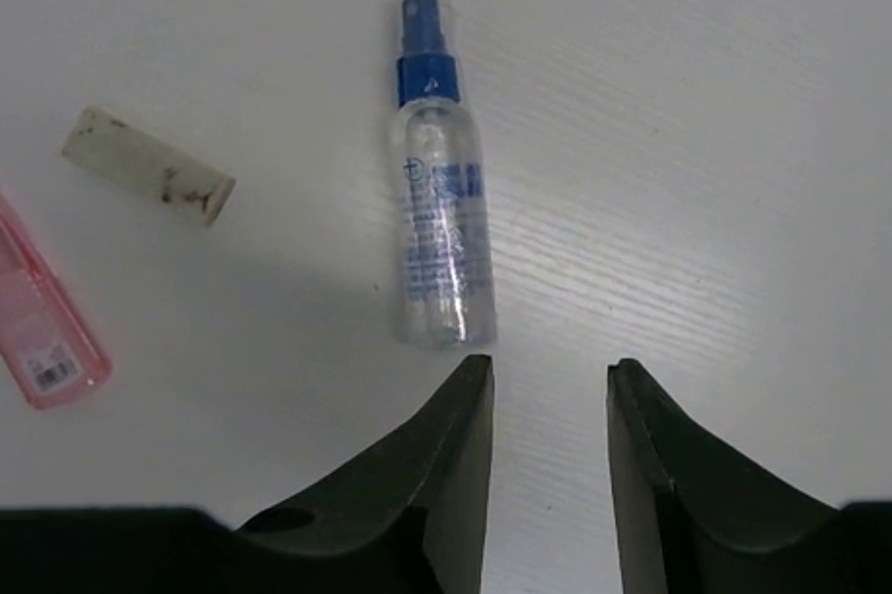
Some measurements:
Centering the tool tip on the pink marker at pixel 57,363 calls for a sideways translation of 0.171 metres to the left.
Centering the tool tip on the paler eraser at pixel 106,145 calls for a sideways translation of 0.158 metres to the left.
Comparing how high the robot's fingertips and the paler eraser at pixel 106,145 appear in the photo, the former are lower.
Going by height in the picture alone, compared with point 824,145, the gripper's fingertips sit lower.
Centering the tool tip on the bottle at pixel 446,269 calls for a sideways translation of 0.038 metres to the left.
